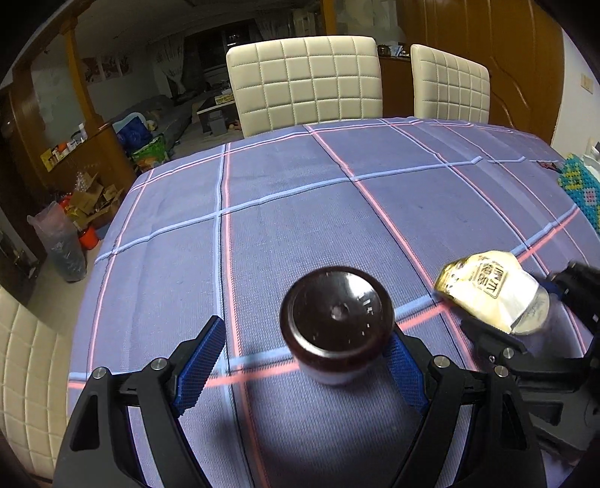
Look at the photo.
Operator: Estimate the camera's range to the dark brown bottle at (336, 325). Measure in centimeters. Use a full sentence.
Robot: The scene depth at the dark brown bottle at (336, 325) is 7.8 cm.
Operator: Which is the more distant of the point at (445, 253) and the purple checked tablecloth at (293, 195)? Use a full sentence.
Robot: Between the point at (445, 253) and the purple checked tablecloth at (293, 195), the object deeper in the scene is the purple checked tablecloth at (293, 195).
Operator: What depth does the camera see the point at (192, 394) at? Measure in centimeters. Use a full sentence.
Robot: The range from the camera to the point at (192, 394) is 7.1 cm.
